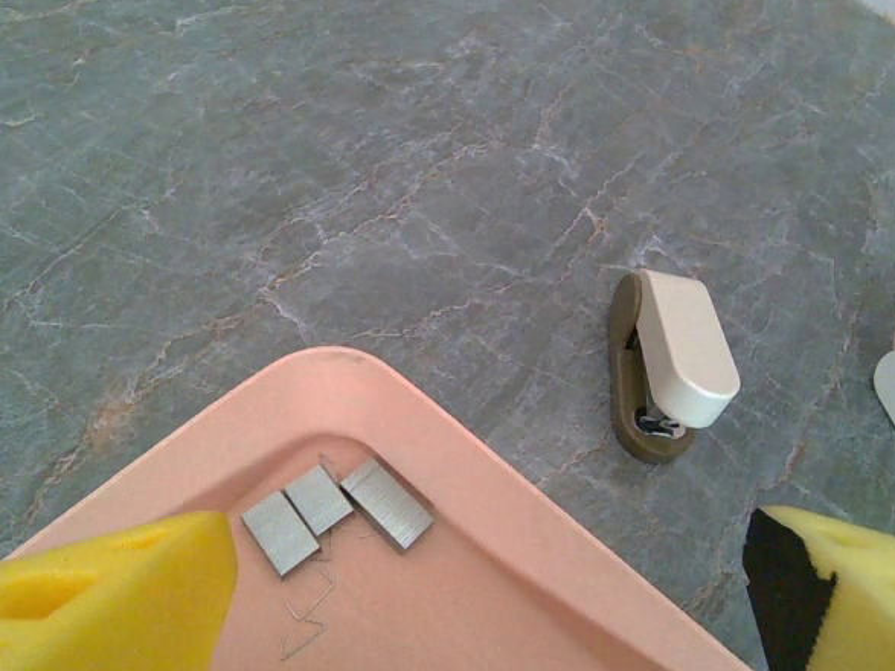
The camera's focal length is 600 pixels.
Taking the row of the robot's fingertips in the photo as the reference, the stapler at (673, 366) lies above it.
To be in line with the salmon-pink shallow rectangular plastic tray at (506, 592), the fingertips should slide 0.2 inches right.
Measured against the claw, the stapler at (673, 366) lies right.
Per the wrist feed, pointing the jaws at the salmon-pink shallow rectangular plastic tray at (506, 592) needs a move down.
